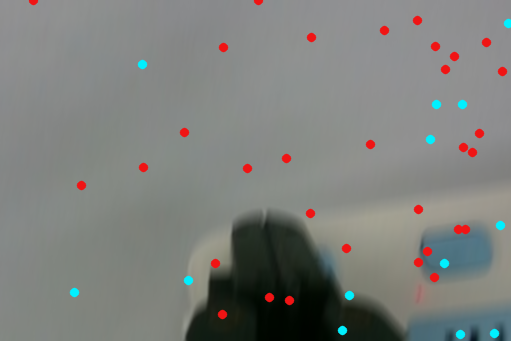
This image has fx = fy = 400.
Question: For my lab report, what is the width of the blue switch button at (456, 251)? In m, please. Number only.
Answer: 0.011

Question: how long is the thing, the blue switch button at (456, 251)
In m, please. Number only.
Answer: 0.019

